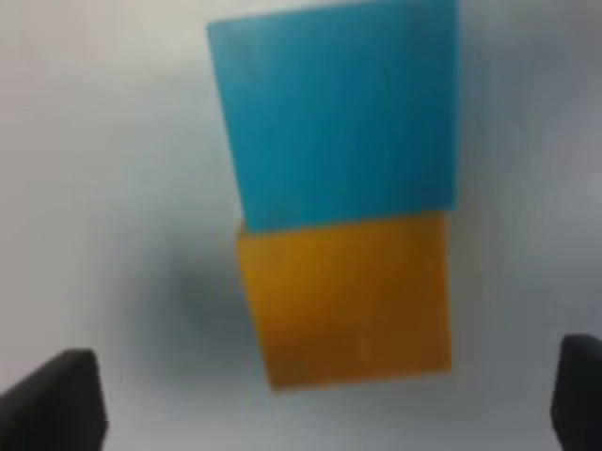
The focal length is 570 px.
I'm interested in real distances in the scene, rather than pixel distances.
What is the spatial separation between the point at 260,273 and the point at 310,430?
2.34 inches

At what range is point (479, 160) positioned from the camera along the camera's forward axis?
143mm

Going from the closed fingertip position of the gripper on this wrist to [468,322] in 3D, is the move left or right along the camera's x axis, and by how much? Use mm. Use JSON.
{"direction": "right", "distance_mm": 44}

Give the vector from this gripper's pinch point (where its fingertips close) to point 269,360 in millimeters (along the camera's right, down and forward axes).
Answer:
(-12, 7, 37)

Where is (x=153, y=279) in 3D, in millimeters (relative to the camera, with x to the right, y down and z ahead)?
(-41, 14, 156)

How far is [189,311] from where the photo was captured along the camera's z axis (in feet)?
0.520

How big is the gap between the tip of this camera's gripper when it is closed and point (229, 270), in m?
0.045

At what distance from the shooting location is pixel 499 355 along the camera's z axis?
0.167 m

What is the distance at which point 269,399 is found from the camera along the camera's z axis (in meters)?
0.171

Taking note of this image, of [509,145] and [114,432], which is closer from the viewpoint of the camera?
[509,145]

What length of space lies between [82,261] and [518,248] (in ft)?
0.381

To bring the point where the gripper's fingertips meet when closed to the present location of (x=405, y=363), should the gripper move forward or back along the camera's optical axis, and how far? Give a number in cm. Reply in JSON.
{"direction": "forward", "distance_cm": 3.9}

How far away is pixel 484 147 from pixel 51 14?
107mm

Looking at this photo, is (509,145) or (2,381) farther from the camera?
(2,381)

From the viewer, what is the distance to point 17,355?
16.4 centimetres

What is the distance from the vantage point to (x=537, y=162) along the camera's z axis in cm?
14.3

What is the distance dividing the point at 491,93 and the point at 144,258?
0.320 ft

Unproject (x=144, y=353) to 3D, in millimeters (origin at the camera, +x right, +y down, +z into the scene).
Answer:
(-45, 36, 163)

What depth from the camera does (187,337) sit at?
0.162 metres

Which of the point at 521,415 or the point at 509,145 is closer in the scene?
the point at 509,145

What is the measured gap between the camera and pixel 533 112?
13.8cm

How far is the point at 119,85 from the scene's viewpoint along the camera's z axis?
0.453ft

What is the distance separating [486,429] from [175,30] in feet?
0.476

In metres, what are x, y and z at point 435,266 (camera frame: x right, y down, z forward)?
(0.034, 0.010, 0.149)
